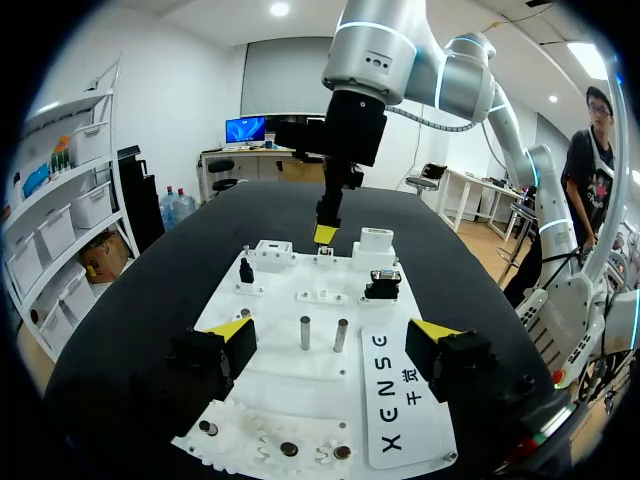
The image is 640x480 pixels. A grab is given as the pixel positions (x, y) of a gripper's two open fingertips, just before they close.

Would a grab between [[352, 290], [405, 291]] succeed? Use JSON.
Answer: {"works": true}

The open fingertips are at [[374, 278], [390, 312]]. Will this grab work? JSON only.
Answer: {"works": true}

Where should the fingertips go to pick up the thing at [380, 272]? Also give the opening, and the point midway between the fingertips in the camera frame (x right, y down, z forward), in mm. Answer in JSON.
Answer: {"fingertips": [[352, 290], [407, 296]], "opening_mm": 68, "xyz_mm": [60, 58, 238]}

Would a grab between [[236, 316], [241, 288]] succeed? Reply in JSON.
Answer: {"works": false, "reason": "misses"}

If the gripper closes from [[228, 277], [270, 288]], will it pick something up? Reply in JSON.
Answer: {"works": true}

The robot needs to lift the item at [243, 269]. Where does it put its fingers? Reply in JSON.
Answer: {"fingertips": [[231, 279], [267, 283]]}

